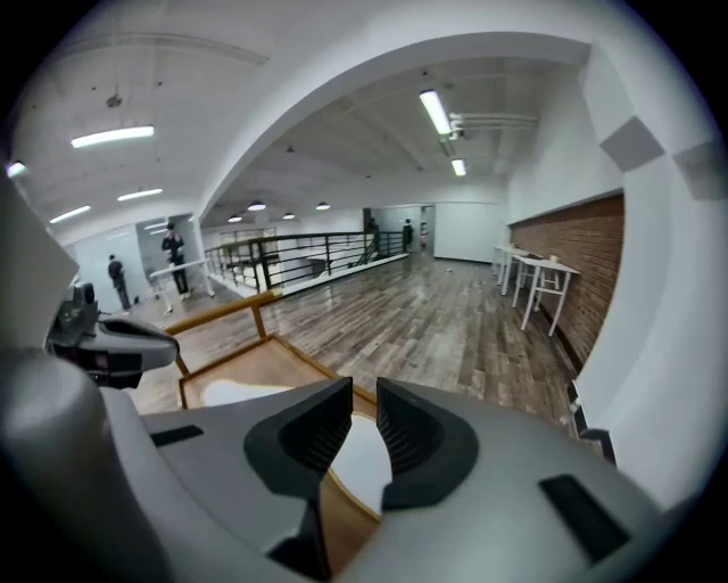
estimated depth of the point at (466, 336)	1.5 metres
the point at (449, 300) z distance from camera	2.4 metres
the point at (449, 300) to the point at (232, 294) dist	4.0 metres
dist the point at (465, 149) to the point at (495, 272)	3.1 metres
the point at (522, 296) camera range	2.4 metres
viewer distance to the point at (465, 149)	2.9 metres
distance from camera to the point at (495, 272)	3.8 metres
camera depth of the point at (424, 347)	1.4 metres
